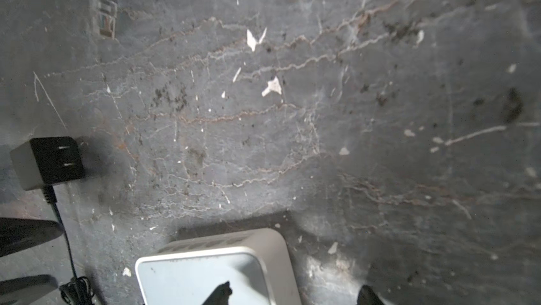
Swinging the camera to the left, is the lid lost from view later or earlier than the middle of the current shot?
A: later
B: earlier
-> A
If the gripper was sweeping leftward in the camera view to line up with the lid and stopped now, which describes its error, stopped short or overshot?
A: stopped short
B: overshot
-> A
